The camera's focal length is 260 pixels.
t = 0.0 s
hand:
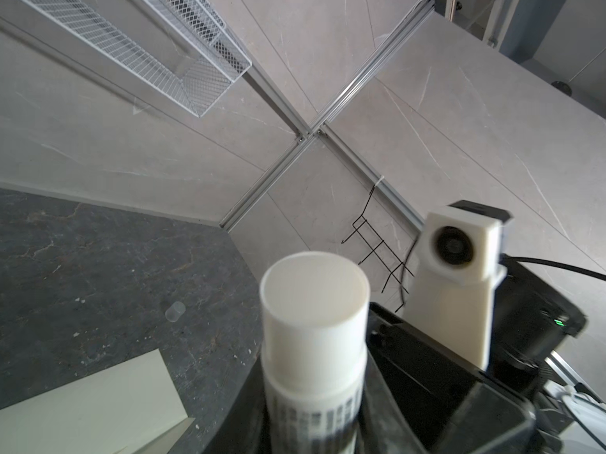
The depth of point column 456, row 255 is 0.137m.
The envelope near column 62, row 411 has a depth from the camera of 0.321m.
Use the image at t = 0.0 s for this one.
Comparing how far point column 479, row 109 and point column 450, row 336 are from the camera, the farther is point column 479, row 109.
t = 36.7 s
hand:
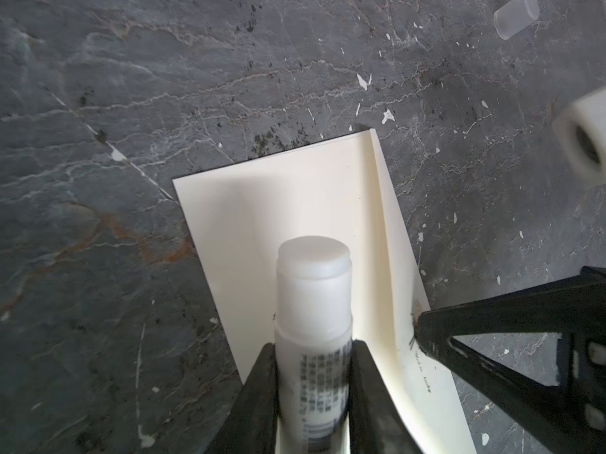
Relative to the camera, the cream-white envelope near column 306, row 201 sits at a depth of 0.127m.
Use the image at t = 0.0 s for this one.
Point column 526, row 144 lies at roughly 0.625m from the camera.
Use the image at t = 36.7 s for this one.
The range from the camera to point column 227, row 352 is 0.109m.
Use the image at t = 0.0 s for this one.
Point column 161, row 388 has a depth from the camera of 0.416m.
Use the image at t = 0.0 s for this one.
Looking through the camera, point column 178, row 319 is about 0.522m away.
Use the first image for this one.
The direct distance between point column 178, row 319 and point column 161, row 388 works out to 0.126m.
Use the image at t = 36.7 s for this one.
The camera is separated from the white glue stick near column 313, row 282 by 0.072m.
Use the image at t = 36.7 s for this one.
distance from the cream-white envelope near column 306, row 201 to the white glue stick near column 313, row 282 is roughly 0.061m
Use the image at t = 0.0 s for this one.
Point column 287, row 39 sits 0.579m from the camera.
